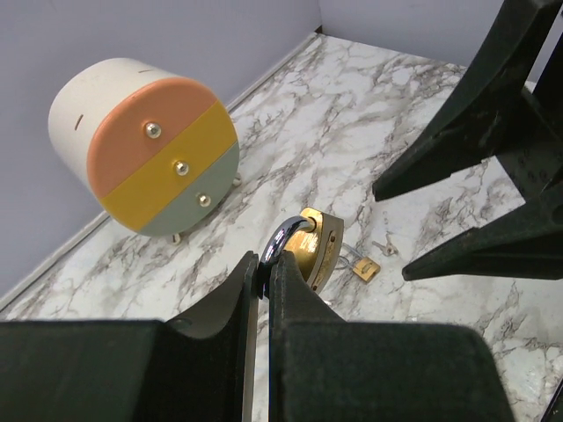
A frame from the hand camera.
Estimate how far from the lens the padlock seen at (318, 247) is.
0.161m
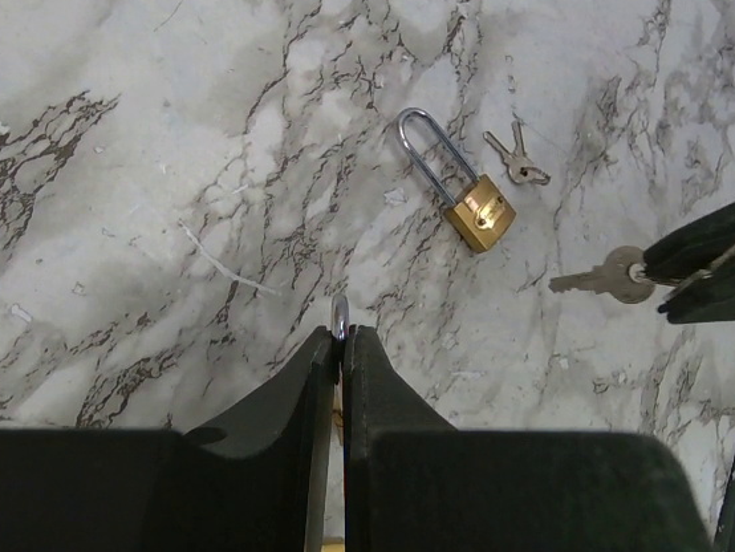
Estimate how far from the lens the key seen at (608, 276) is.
0.135m
